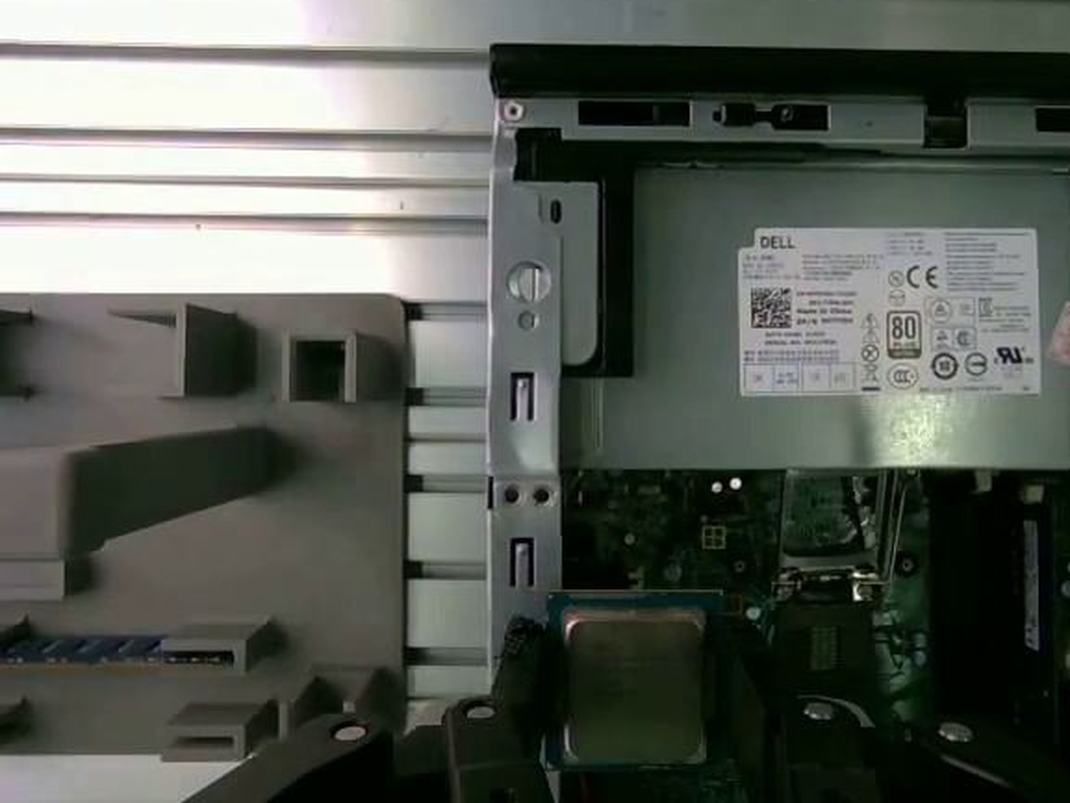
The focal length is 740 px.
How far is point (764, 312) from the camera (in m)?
0.185
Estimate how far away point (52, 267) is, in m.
0.339
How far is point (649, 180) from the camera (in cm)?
18.5
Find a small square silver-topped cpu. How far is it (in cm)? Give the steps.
Position in the image: (636, 659)
Endpoints: (634, 607), (634, 763)
Size in pixels = 763 - 607 = 156 px
Physical size ≈ 3.1 cm
Depth = focal length × physical size / size in pixels = 740 × 3.1 / 156 = 14.7 cm
